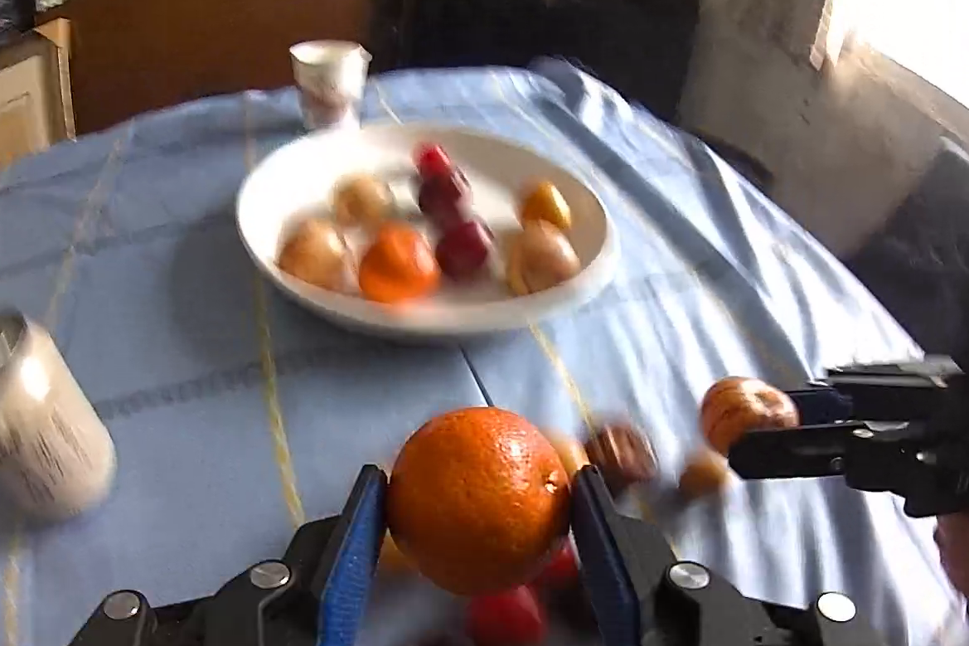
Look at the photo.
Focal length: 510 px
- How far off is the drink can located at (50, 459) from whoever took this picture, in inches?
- 6.0 inches
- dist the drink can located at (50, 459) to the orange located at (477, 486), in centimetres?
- 18.5 centimetres
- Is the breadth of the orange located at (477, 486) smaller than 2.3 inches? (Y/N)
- Y
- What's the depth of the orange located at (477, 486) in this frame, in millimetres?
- 103 millimetres
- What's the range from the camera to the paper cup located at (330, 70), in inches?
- 16.3 inches
